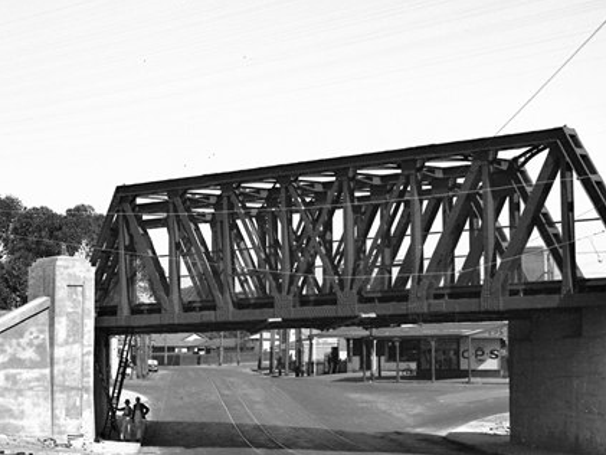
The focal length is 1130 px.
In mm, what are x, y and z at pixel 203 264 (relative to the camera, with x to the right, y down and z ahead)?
(-4045, 1494, 46612)

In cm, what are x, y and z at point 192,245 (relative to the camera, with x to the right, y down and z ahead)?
(-461, 74, 4756)

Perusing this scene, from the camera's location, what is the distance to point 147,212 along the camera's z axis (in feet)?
162

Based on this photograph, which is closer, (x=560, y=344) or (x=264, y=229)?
(x=560, y=344)

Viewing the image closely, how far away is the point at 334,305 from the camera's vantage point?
42.9m

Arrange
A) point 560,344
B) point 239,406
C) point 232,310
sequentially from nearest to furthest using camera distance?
point 560,344 → point 232,310 → point 239,406

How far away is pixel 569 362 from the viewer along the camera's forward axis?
38.2 meters

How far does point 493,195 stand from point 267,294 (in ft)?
39.0

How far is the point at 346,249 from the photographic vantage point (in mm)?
42796

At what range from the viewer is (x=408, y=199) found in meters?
41.4

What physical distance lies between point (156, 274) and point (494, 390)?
1487 inches

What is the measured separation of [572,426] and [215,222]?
17645 mm

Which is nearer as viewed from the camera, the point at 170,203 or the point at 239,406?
the point at 170,203

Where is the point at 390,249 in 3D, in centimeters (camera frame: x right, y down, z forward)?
(332, 84, 4264)

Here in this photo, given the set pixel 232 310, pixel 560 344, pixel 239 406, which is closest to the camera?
pixel 560 344

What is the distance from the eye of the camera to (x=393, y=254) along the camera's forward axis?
4254 cm

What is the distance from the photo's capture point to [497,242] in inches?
1640

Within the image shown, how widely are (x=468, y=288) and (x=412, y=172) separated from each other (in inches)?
187

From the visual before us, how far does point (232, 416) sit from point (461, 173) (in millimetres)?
26587

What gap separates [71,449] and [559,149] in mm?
20152

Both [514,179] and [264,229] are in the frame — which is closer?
[514,179]

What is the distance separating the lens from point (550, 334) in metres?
39.7

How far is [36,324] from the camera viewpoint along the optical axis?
149ft
